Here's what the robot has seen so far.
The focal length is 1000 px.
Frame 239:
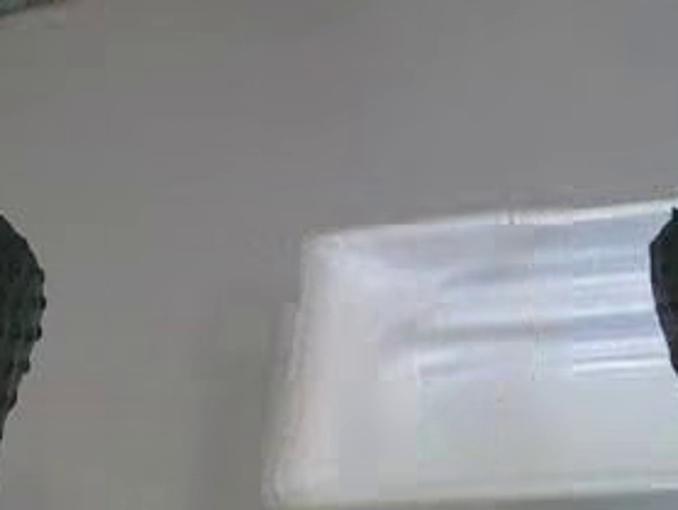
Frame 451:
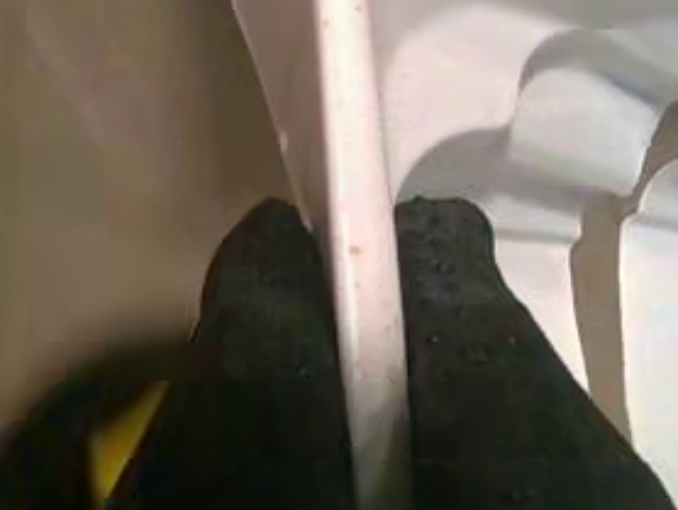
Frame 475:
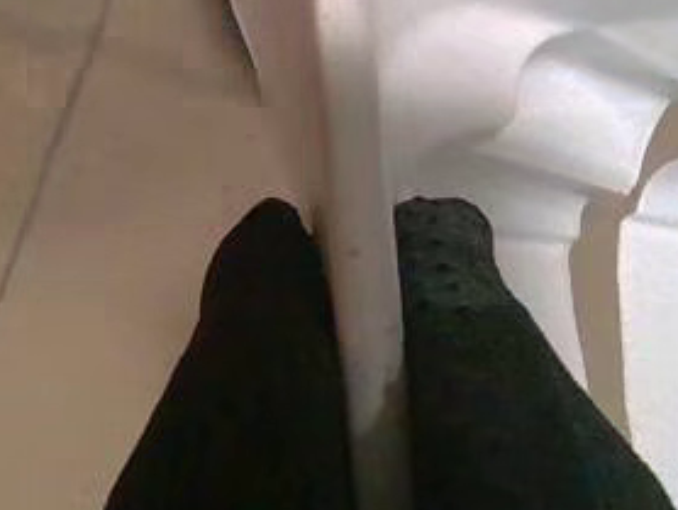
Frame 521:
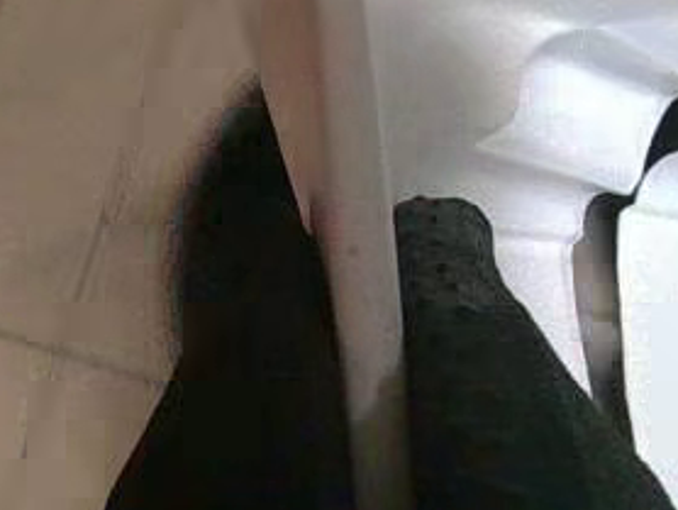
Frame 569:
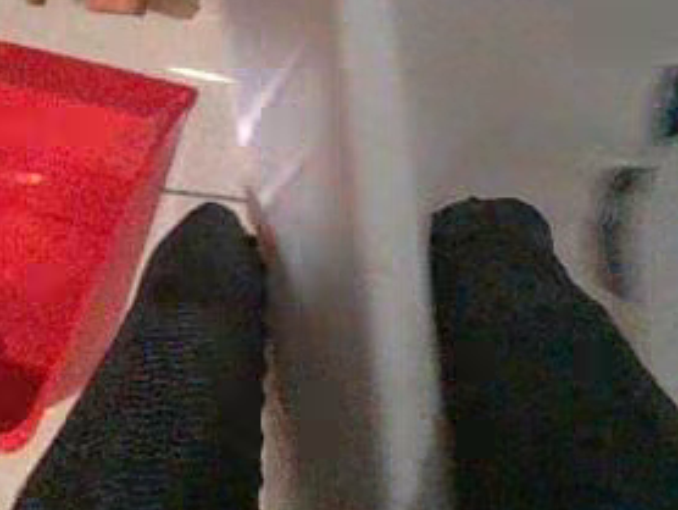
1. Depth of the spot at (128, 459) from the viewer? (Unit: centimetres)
Close to 6 cm.
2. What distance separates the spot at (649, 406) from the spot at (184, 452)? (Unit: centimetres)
3 cm or so.
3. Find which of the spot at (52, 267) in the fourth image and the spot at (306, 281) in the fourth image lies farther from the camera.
the spot at (52, 267) in the fourth image
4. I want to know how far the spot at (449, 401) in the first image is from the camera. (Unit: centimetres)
25 cm, roughly.
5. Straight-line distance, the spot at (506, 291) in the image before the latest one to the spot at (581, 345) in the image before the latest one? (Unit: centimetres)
Somewhere around 7 cm.
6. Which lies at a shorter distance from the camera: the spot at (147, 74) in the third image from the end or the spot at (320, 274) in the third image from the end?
Going with the spot at (320, 274) in the third image from the end.
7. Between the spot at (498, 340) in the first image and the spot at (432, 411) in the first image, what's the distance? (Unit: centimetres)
Looks like 3 cm.
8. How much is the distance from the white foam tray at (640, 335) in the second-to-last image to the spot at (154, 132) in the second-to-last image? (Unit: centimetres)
It comes to 57 cm.
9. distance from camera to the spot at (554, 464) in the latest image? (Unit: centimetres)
It's 7 cm away.
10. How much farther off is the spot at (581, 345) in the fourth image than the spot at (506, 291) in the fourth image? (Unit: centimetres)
About 6 cm further away.
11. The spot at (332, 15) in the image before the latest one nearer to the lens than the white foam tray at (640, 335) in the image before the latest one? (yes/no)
yes
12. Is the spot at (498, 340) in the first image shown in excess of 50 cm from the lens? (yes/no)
no
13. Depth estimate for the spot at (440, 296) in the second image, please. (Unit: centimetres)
Close to 7 cm.
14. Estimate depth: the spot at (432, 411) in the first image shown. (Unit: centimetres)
It's roughly 25 cm from the lens.
